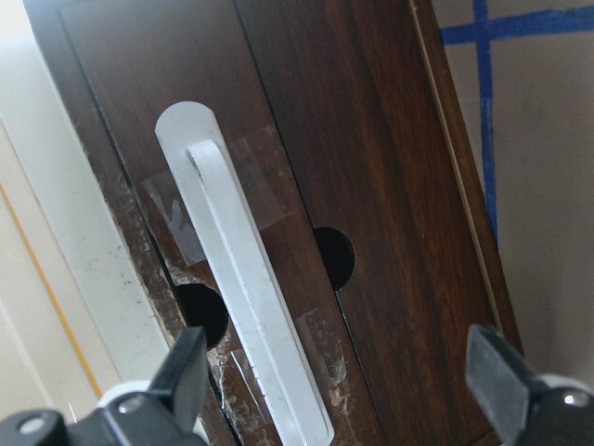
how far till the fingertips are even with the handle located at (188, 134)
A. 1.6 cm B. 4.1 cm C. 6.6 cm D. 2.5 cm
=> C
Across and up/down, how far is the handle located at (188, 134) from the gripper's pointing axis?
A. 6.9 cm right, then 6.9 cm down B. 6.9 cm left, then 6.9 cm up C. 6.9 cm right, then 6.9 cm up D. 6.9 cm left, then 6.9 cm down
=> B
